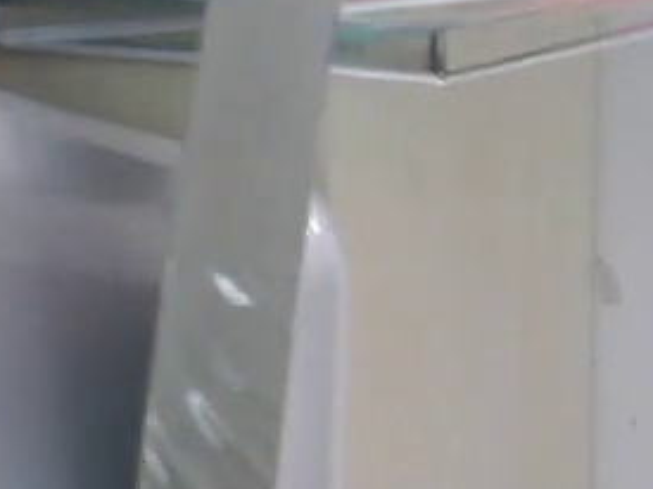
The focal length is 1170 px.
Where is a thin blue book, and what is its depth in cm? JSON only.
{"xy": [214, 402], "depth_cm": 9.2}
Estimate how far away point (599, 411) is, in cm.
49.1
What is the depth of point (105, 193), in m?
0.284
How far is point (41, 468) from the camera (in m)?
0.274
